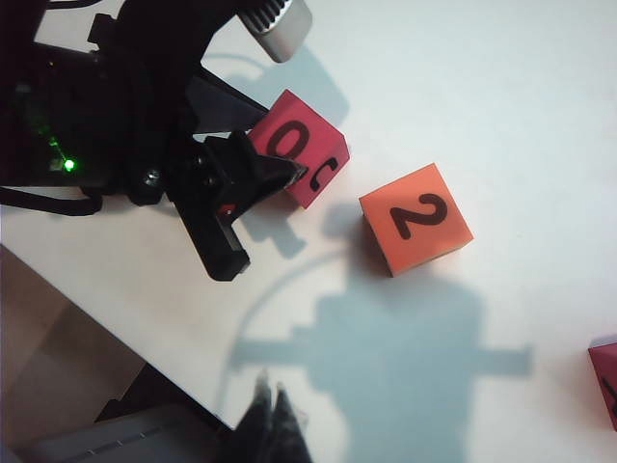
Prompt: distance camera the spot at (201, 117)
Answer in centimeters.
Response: approximately 26.0 cm

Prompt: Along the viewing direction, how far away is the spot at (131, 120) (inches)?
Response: approximately 7.0 in

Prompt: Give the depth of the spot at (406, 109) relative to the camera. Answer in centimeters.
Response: approximately 32.5 cm

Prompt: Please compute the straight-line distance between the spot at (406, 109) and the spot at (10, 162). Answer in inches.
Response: approximately 9.9 in

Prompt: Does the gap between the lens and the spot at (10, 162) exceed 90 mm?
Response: yes

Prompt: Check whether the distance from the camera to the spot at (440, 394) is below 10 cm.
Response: no

